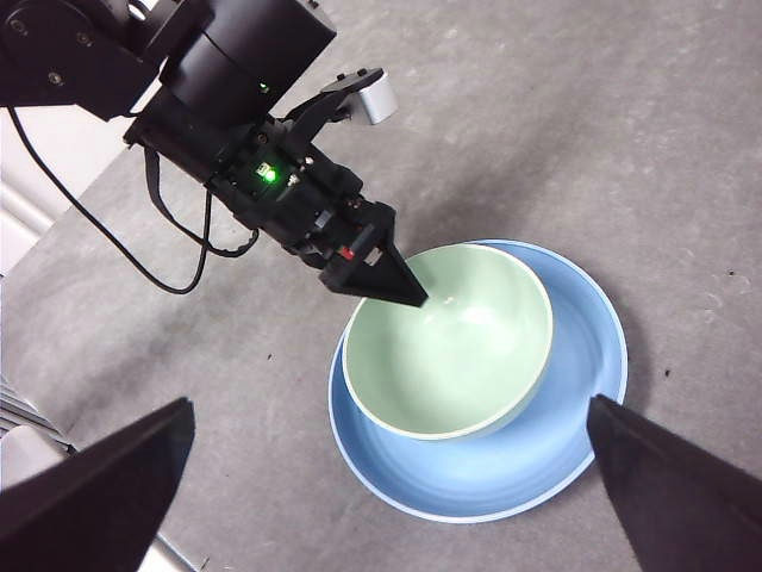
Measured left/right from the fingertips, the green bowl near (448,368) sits 4.0 centimeters to the right.
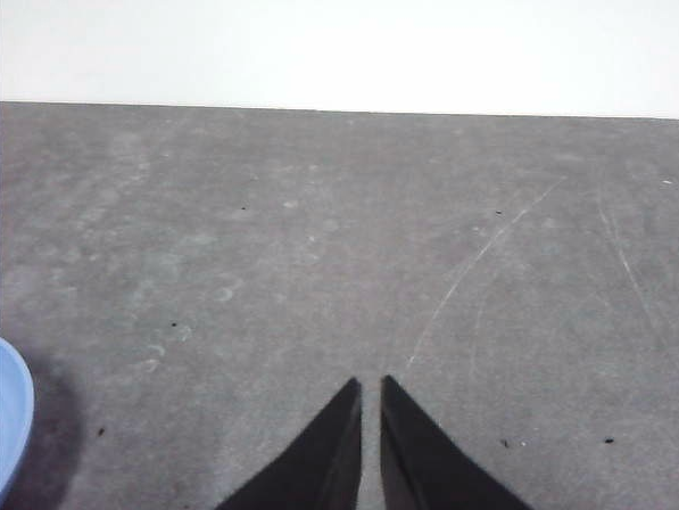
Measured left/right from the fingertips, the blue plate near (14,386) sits 16.8 centimeters to the left.
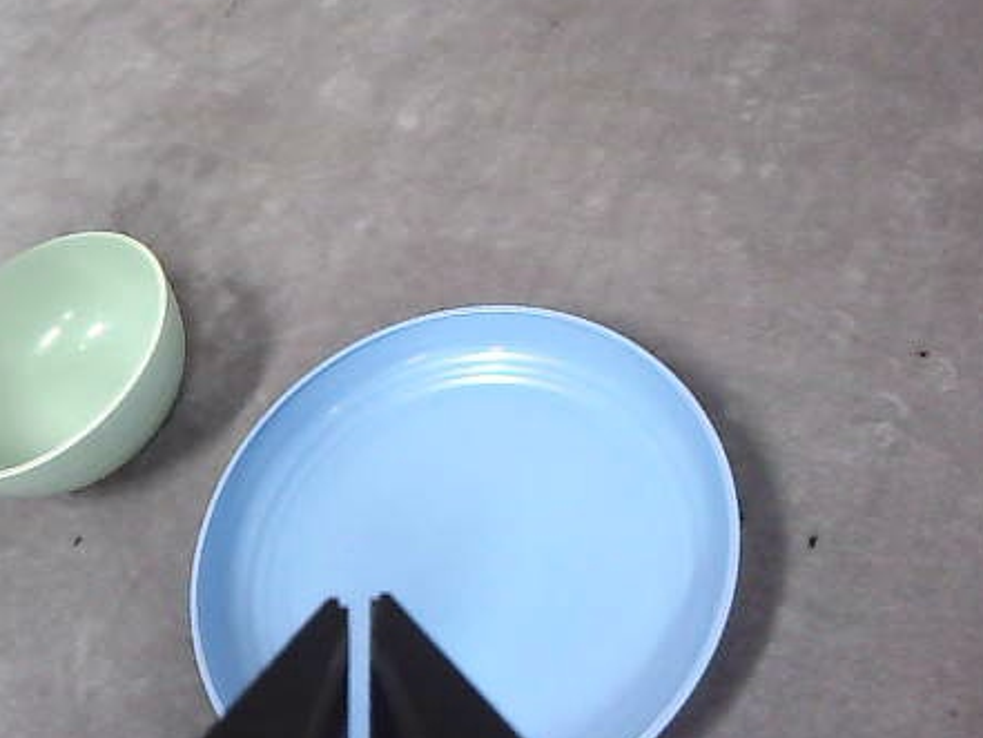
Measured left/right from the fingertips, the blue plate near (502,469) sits 5.6 centimeters to the right.
